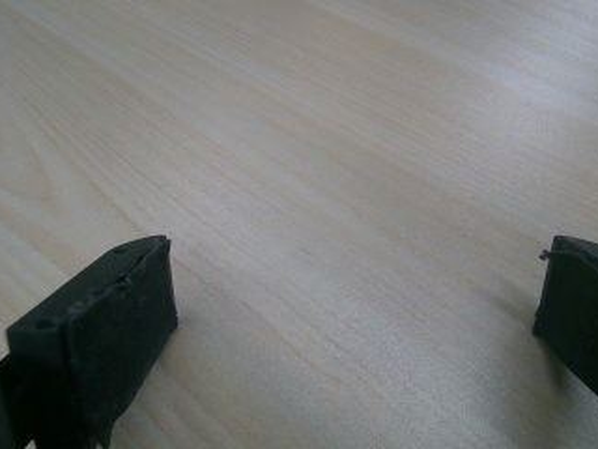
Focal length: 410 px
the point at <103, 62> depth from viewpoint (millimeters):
157
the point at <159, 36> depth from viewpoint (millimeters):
164
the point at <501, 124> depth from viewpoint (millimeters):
132
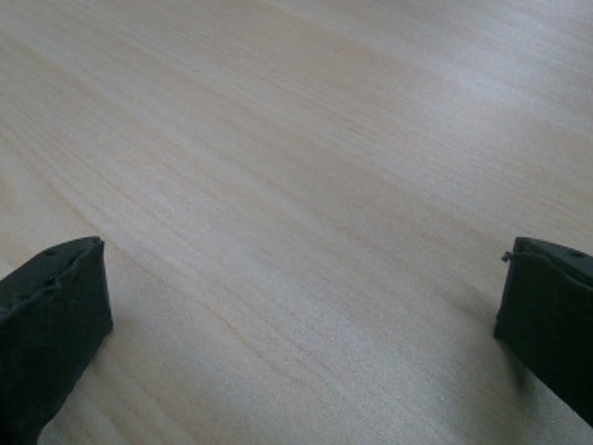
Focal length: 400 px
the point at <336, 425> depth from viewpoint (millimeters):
87
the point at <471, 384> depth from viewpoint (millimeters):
93
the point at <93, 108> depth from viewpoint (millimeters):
132
